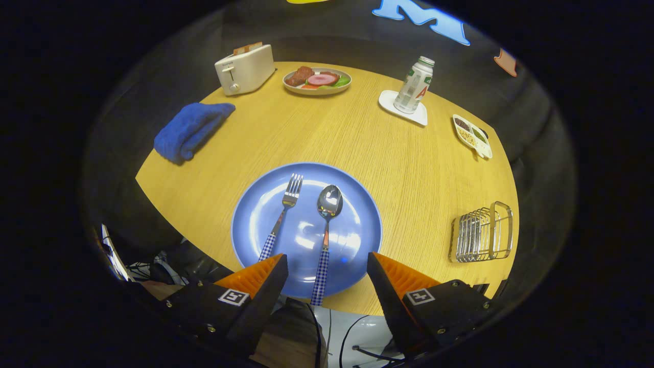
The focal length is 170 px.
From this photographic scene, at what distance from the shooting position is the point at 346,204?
24.4 centimetres

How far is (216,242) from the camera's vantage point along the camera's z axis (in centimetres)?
21.1

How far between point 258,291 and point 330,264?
0.458 feet

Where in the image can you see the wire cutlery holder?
(481, 234)

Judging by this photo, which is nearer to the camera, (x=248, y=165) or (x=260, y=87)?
(x=248, y=165)

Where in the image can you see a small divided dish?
[472, 136]

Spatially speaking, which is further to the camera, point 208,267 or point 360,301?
point 208,267

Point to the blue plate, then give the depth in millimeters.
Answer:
[357, 225], 231 millimeters

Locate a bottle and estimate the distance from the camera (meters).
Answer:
[415,84], 0.274 meters

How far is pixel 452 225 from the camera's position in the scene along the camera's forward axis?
243mm

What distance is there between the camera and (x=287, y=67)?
516mm

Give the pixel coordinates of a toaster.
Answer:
(245,68)

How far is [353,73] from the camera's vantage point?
0.49m

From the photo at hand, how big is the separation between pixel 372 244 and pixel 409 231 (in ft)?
0.24

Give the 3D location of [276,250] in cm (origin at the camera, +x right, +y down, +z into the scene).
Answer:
(-7.6, 9.4, 20.9)

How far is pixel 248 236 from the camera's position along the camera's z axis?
20.8 centimetres

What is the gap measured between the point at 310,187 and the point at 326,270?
0.457 ft

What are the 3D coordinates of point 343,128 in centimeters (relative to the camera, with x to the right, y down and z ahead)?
(2.5, -15.0, 32.9)

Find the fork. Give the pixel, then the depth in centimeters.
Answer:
(291, 198), 24.4 centimeters

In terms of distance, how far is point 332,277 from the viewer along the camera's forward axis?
0.626ft

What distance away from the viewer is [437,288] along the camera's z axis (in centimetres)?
6.6

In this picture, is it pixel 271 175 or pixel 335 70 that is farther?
pixel 335 70

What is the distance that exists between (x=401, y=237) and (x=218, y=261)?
0.955ft
